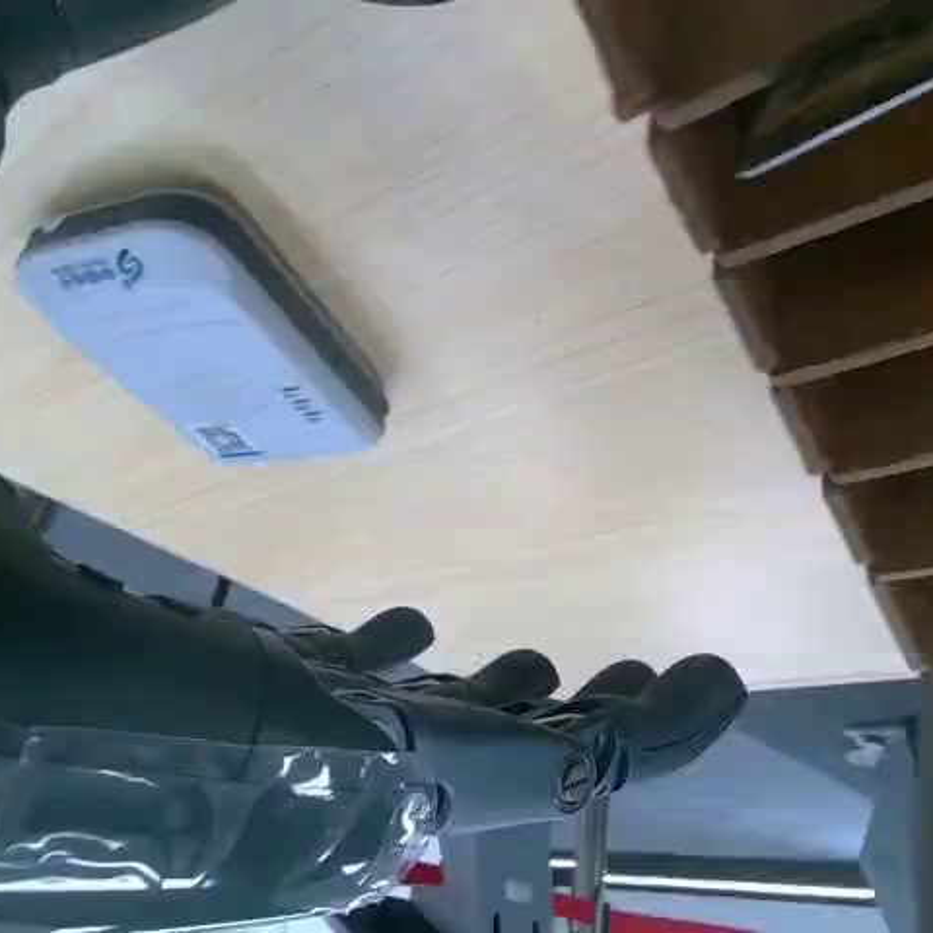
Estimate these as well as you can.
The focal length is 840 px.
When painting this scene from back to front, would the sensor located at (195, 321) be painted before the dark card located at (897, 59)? Yes
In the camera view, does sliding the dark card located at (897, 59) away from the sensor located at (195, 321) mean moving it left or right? Right
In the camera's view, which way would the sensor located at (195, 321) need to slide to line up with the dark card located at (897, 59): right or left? Right
